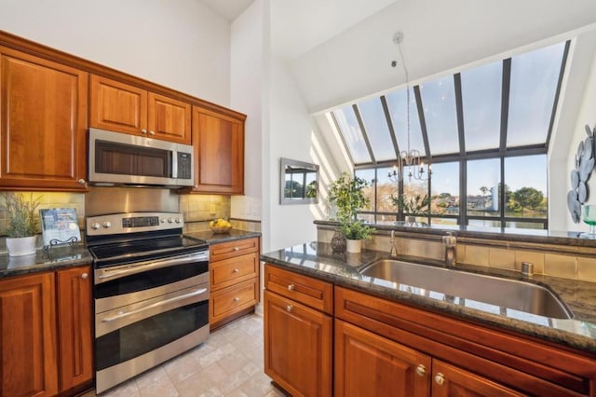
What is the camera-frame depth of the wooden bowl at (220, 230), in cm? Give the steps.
Opposite edges: (210, 229), (232, 228)
Physical span across the view ≈ 25.3 cm
Apparent span = √((232 − 210)² + (229 − 228)²) = 22 px
Focal length ≈ 240 px
Distance from the camera = focal length × physical span / apparent span = 240 × 25.3 / 22 = 276.0 cm
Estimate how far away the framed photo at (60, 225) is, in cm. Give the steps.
Opposite edges: (41, 228), (80, 228)
Physical span across the view ≈ 30.2 cm
Apparent span = 80 − 41 = 39 px
Distance from the camera = focal length × physical span / apparent span = 240 × 30.2 / 39 = 185.8 cm
